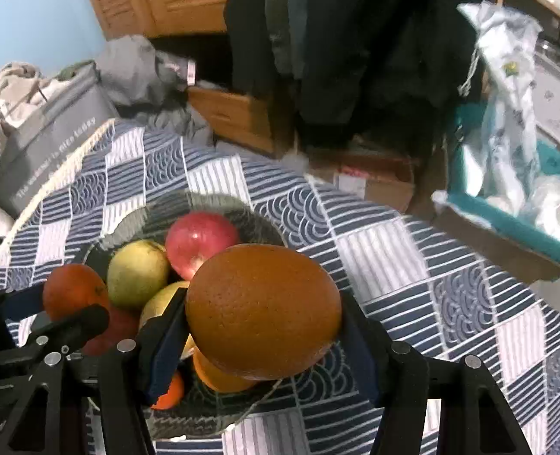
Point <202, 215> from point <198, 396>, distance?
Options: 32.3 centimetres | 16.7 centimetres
16.7 centimetres
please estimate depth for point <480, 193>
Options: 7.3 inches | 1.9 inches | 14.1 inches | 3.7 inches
14.1 inches
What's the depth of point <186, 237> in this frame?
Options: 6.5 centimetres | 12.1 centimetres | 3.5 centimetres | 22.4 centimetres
22.4 centimetres
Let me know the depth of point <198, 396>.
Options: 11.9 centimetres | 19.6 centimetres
19.6 centimetres
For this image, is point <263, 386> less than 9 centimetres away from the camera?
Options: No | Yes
No
